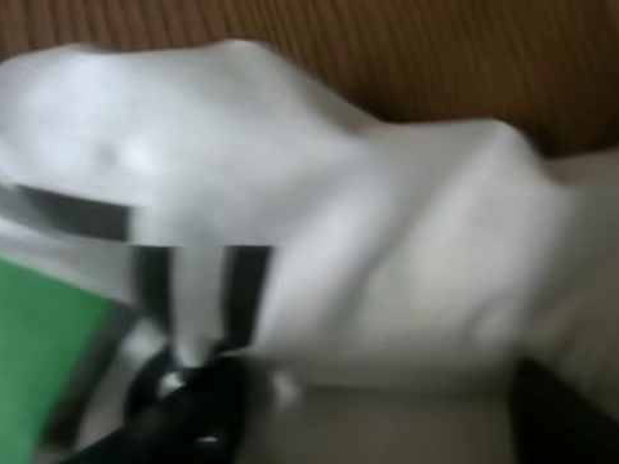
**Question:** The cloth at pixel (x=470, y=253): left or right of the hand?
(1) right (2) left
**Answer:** 1

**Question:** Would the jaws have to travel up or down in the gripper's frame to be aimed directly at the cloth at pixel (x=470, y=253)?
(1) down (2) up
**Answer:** 2

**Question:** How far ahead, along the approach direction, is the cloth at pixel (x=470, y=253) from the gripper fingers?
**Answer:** 0.7 inches.

